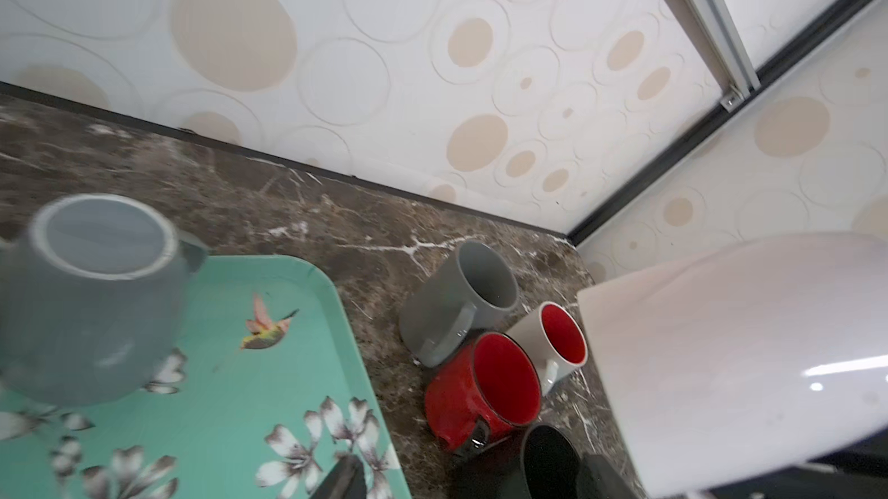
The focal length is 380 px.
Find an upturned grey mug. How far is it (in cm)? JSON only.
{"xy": [90, 303], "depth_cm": 17.8}
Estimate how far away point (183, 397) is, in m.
0.255
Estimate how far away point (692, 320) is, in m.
0.130
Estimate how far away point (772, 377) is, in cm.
11.8
